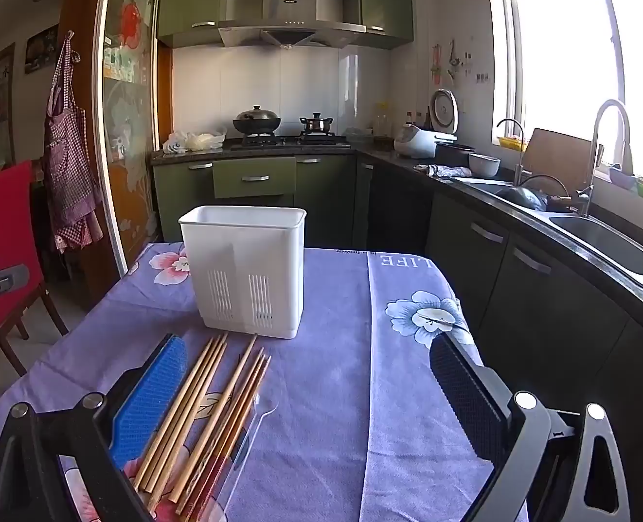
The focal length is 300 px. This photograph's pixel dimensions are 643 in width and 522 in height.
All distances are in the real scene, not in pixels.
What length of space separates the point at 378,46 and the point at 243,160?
147.7cm

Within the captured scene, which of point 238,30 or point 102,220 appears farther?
point 238,30

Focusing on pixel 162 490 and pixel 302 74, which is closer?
pixel 162 490

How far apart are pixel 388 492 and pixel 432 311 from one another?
288 mm

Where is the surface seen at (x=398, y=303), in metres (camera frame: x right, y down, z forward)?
(0.119, 0.065, 0.454)

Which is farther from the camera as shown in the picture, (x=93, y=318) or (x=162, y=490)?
(x=93, y=318)

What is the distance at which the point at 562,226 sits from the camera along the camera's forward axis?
680 mm

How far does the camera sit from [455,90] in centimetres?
146.4

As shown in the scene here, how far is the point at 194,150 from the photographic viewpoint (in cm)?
172.0

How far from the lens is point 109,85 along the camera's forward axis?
933 millimetres

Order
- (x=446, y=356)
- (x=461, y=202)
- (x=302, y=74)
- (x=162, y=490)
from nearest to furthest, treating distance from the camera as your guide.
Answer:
(x=446, y=356) < (x=162, y=490) < (x=461, y=202) < (x=302, y=74)

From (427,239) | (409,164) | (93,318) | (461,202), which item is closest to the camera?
(93,318)

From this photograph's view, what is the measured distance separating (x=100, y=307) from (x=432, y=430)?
0.506 meters

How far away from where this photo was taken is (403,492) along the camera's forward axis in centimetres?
19.3

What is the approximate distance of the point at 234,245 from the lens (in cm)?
31.4

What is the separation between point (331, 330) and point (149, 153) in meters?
1.723

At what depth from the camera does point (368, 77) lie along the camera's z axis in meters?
2.052

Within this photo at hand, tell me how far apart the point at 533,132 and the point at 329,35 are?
142.2cm

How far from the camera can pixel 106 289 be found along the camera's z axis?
1261 mm

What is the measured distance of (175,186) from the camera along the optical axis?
1.611m

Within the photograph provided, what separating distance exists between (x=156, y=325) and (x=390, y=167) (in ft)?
3.971

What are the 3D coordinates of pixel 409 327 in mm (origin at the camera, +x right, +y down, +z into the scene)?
(124, 93, 399)

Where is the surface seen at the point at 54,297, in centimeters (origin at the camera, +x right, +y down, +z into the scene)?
(-188.0, 27.4, 148.3)
